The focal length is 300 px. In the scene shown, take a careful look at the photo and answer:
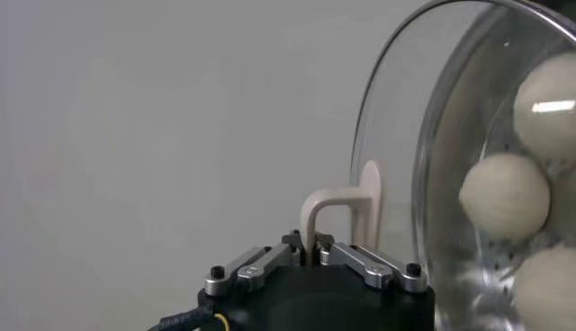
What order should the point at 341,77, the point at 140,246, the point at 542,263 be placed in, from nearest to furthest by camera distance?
the point at 542,263 < the point at 341,77 < the point at 140,246

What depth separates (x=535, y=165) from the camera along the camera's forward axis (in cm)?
25.9

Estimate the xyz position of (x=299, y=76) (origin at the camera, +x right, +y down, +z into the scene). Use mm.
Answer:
(19, -161, 506)

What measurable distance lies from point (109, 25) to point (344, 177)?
0.489 m

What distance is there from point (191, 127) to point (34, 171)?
307mm

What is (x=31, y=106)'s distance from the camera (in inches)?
20.86

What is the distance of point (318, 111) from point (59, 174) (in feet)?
1.588

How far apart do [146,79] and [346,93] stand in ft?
1.147

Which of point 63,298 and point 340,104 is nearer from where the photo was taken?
point 340,104

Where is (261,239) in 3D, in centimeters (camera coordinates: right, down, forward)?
(-4.8, 12.4, 53.3)

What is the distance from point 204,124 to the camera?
1.708 ft

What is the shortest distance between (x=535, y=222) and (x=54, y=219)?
713 millimetres

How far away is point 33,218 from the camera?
0.549 m

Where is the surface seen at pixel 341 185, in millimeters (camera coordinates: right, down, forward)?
(93, 27, 519)

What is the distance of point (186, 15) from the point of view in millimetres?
507

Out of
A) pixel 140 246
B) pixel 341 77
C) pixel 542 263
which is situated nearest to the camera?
pixel 542 263

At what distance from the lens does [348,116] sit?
0.508m

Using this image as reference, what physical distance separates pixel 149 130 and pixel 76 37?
0.676 feet

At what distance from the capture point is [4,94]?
1.741ft

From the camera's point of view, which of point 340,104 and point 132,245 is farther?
point 132,245

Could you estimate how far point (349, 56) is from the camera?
0.498 metres

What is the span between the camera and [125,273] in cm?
55.0

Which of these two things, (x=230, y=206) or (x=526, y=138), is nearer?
(x=526, y=138)
